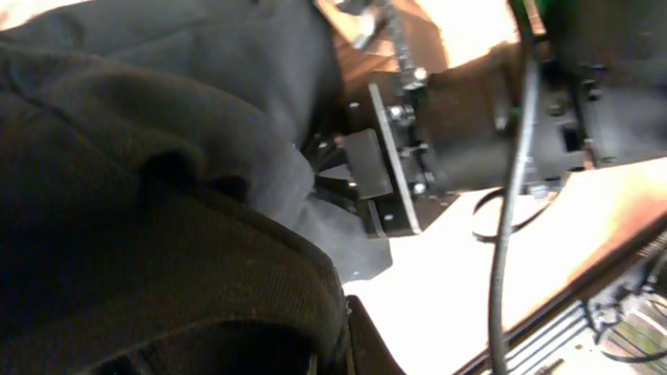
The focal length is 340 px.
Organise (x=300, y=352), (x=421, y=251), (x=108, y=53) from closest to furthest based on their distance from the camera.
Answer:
(x=300, y=352) < (x=108, y=53) < (x=421, y=251)

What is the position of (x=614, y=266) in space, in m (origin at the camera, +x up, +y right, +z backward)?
(-0.087, 0.312, -0.374)

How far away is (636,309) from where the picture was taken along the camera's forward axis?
1.242ft

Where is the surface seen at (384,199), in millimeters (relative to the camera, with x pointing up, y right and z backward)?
(-4, 19, -128)

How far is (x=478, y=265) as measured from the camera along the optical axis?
0.325 meters

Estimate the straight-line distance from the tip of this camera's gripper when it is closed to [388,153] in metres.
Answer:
0.057

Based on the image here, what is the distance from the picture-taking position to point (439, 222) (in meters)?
0.292

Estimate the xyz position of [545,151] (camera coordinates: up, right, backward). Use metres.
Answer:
(0.013, 0.072, -0.115)

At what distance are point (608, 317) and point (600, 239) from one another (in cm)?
9.6

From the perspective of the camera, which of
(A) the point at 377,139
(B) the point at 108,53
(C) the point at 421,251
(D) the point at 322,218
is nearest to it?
(A) the point at 377,139

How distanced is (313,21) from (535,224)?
282mm

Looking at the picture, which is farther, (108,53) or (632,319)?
(632,319)

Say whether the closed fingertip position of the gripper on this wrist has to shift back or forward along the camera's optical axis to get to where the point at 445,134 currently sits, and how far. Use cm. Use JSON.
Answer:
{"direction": "forward", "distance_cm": 3.2}

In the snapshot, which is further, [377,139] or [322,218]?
[322,218]

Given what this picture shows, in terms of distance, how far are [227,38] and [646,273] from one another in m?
0.468

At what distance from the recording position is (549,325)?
0.374 m

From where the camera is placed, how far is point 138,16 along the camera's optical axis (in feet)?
0.567

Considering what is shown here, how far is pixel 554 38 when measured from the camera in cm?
9.0

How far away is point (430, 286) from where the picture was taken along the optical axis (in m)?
0.317

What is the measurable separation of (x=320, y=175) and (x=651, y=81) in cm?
15.2

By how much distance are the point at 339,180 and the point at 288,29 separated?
88 millimetres

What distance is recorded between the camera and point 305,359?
2.35 inches

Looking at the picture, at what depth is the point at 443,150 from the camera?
0.423 feet

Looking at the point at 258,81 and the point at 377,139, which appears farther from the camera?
the point at 258,81

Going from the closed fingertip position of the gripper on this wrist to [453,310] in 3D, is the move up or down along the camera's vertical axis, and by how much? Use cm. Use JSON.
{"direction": "down", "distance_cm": 9.0}

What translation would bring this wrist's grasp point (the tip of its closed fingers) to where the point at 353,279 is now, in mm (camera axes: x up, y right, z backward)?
(-39, 16, -175)

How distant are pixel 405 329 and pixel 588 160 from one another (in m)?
0.262
